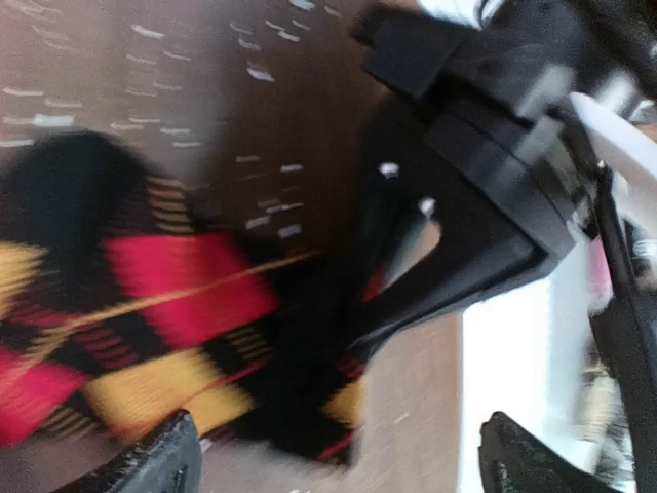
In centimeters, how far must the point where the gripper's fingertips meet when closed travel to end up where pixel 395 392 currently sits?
7.7

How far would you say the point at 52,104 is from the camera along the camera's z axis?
0.078m

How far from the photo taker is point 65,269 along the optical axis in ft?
0.261

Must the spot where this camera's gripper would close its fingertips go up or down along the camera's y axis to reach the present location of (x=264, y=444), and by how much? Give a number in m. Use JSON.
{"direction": "down", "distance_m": 0.022}

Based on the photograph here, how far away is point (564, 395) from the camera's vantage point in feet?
1.030

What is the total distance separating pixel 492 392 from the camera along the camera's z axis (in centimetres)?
21.7

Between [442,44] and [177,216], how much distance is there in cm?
9.1

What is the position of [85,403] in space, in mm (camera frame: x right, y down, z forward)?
(-79, 46, 83)

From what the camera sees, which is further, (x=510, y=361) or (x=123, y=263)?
(x=510, y=361)

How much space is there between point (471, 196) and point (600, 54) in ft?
0.163

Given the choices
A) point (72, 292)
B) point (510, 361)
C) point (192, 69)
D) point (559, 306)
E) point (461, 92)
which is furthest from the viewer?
point (559, 306)

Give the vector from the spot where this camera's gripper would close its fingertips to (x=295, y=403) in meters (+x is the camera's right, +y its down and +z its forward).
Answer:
(-0.017, 0.004, 0.032)

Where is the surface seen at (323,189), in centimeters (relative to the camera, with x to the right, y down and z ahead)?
(-0.5, -2.7, 13.8)

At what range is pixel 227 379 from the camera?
0.366ft

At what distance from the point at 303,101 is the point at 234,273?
0.245ft

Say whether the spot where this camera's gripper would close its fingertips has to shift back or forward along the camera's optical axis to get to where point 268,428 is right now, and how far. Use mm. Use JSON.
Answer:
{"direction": "forward", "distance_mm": 28}

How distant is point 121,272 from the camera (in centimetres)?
9.1

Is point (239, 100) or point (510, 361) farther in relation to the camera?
point (510, 361)

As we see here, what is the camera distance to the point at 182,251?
0.104 meters

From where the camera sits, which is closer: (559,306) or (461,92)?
(461,92)

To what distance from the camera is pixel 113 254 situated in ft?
0.293

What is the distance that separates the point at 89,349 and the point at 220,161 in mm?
76

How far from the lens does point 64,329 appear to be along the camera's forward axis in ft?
0.261

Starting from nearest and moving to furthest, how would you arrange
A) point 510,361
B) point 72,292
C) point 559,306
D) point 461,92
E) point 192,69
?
point 461,92
point 72,292
point 192,69
point 510,361
point 559,306

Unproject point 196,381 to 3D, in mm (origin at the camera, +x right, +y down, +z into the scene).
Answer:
(-47, 42, 104)

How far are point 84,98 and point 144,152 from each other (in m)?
0.030

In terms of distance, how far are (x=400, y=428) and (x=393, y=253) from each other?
10.1 cm
